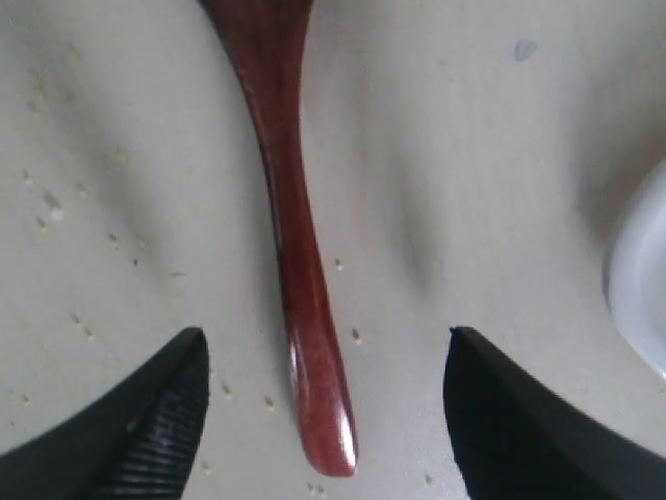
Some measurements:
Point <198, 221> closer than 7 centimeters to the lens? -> No.
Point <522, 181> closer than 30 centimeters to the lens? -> Yes.
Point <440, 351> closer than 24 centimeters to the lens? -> Yes.
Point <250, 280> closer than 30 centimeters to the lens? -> Yes.
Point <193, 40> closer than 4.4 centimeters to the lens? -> No.
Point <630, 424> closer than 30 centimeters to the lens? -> Yes.
